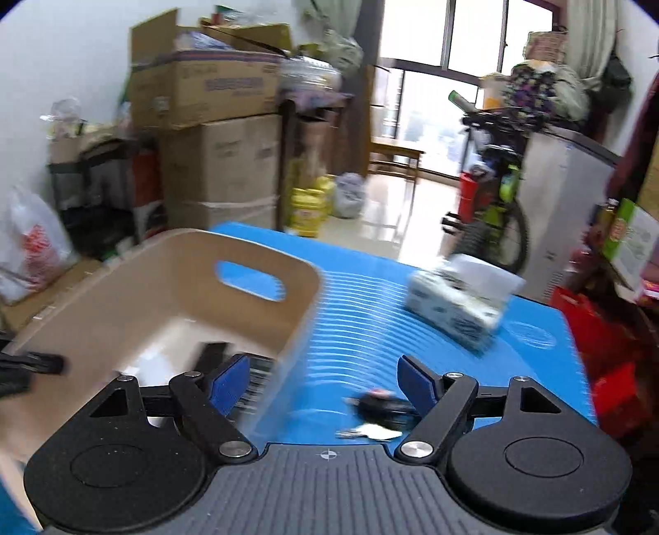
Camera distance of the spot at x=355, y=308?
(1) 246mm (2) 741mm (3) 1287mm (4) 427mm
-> 4
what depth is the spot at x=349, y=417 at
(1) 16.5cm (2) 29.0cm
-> 2
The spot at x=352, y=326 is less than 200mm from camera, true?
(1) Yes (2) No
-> 2
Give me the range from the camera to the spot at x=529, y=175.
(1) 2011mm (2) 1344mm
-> 2
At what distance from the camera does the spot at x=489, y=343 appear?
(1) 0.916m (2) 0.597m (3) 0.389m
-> 3
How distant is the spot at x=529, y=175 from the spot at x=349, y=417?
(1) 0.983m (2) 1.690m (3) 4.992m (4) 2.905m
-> 2
